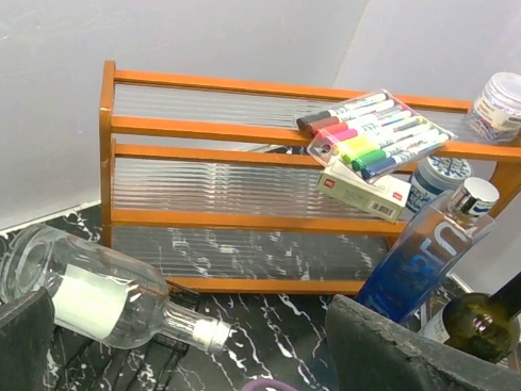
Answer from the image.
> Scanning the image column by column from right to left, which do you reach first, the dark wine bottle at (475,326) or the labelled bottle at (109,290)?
The dark wine bottle.
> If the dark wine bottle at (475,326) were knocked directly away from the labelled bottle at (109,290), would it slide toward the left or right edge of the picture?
Right.
